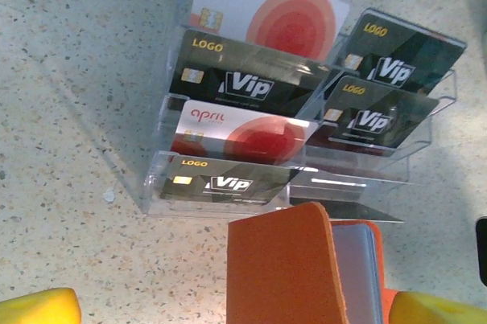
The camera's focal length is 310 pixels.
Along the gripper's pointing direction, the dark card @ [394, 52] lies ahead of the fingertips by 14.8 centimetres.
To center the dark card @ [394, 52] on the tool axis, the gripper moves 10.0 centimetres to the right and 6.3 centimetres up.
